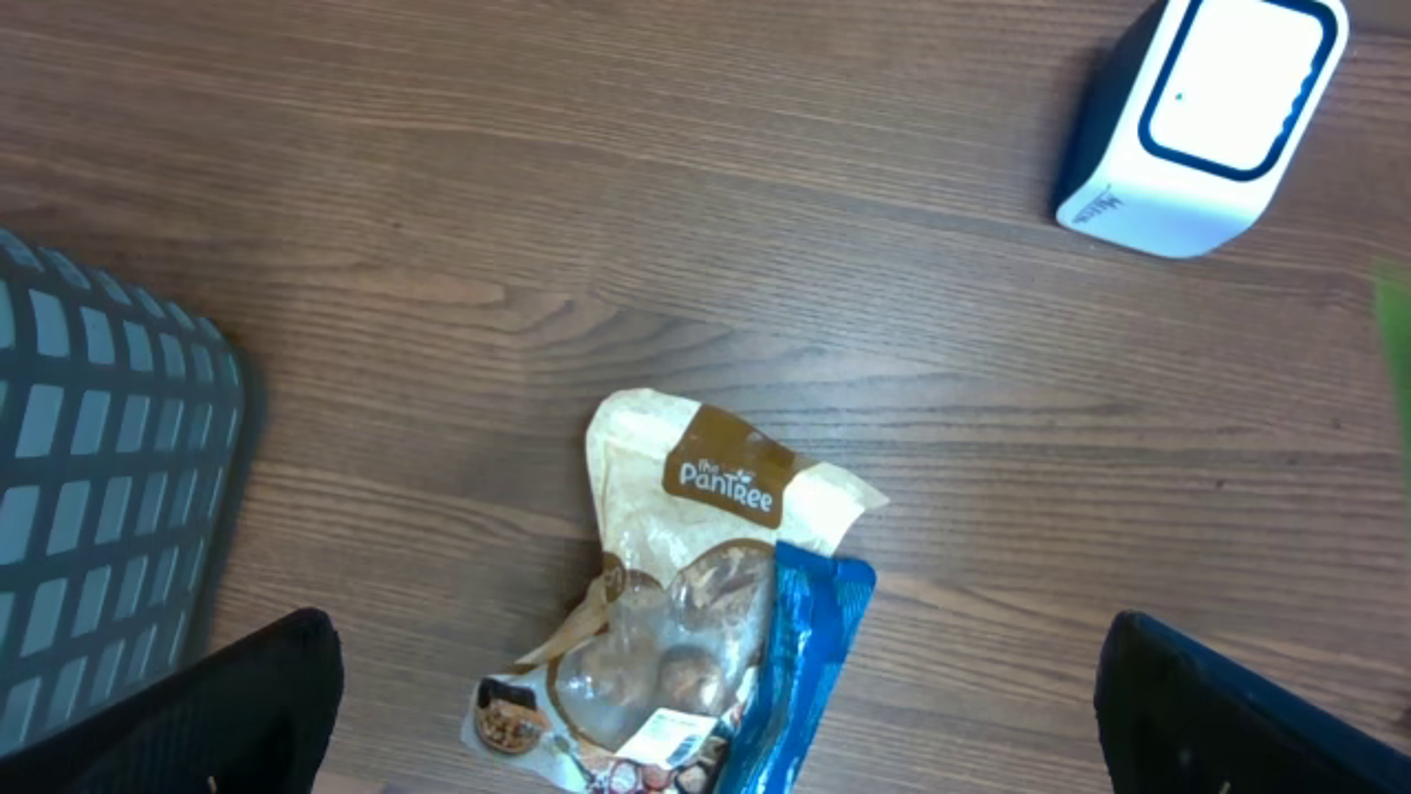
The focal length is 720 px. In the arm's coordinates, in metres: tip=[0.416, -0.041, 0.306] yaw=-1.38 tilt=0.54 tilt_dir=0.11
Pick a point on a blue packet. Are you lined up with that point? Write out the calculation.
Blue packet: at (825, 585)
Spot straight below the gripper: (680, 512)
Gap right in the picture ~ 0.077 m
Gap up in the picture ~ -0.038 m
Picture right, in the arm's axes = (cos(yaw), sin(yaw)) = (cos(-1.38), sin(-1.38)) = (0.190, -0.982)
Picture up, in the arm's axes = (-sin(yaw), cos(yaw)) = (0.982, 0.190)
Move = gap right * picture right + gap up * picture up = 0.077 * (0.190, -0.982) + (-0.038) * (0.982, 0.190) = (-0.023, -0.083) m
New position = tip + move = (0.416, -0.041) + (-0.023, -0.083) = (0.393, -0.124) m
Distance to move = sqrt((-0.023)**2 + (-0.083)**2) = 0.086 m
Lined up (within 0.02 m)? 0.086 >= 0.02, so no
